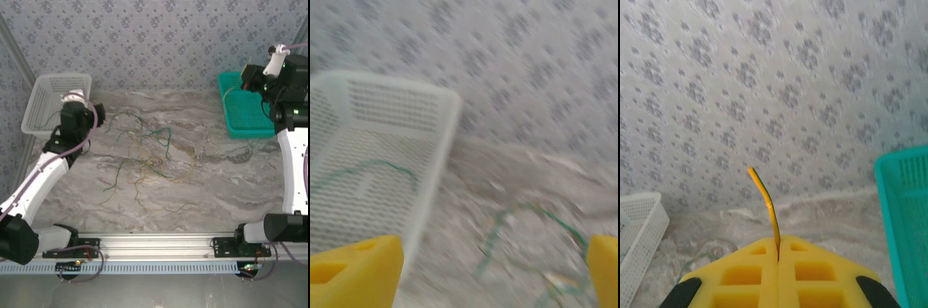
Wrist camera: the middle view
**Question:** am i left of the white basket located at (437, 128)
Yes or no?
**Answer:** No

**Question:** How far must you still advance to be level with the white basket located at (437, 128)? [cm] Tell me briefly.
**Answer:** 40.1 centimetres or so.

